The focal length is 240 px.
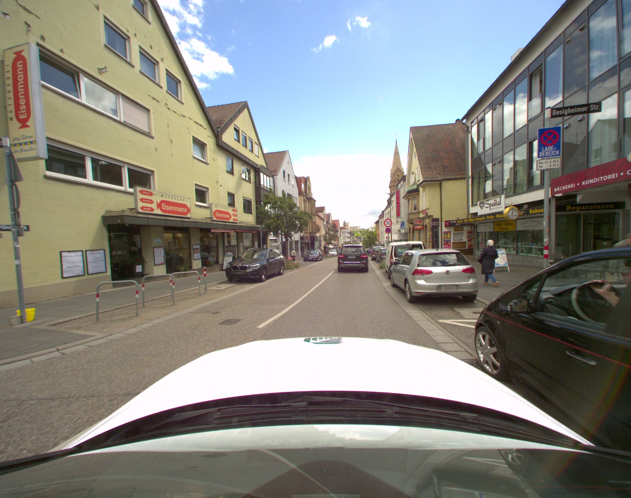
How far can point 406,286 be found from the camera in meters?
7.12

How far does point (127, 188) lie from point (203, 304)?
7.01m

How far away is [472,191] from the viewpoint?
61.6ft

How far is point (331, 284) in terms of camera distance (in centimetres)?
979

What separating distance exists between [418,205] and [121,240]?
81.2 ft

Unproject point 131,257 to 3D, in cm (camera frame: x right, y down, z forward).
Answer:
(-860, 46, 1080)

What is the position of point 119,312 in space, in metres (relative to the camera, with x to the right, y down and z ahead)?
(-5.12, 1.64, 6.03)

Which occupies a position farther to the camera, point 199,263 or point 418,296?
point 199,263

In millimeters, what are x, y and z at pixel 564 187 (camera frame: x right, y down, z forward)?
(9866, -2410, 9536)

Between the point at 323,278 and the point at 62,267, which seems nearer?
the point at 62,267

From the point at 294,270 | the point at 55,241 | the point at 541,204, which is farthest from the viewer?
the point at 294,270

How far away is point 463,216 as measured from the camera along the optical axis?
21538 millimetres

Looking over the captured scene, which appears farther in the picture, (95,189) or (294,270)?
(294,270)

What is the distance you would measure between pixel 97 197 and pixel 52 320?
18.0 feet

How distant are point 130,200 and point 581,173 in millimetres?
17898

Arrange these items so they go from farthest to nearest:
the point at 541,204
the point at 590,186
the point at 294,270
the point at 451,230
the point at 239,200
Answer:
the point at 451,230 → the point at 239,200 → the point at 294,270 → the point at 541,204 → the point at 590,186

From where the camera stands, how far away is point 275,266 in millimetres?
13400

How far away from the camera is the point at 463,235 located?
21.9 meters

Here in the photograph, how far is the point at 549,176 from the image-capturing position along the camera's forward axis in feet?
37.5

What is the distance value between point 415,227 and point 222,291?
20.3 metres

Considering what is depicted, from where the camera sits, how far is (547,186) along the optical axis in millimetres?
11319

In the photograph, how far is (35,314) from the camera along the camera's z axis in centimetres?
548

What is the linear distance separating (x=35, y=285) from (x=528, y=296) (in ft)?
38.1
